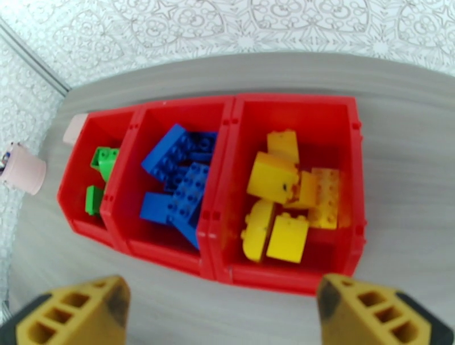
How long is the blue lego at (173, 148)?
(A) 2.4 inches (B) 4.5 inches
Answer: (A) 2.4 inches
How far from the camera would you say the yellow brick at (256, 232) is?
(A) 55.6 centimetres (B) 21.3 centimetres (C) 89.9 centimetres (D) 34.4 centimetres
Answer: (B) 21.3 centimetres
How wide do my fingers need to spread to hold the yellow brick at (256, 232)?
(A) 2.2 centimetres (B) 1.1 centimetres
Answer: (A) 2.2 centimetres
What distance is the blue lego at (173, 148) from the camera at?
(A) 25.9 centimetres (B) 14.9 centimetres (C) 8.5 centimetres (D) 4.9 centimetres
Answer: (A) 25.9 centimetres
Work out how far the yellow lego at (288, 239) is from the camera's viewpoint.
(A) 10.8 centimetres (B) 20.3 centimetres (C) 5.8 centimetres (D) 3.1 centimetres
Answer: (B) 20.3 centimetres
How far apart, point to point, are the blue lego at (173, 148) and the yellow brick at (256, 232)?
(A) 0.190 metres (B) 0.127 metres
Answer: (B) 0.127 metres
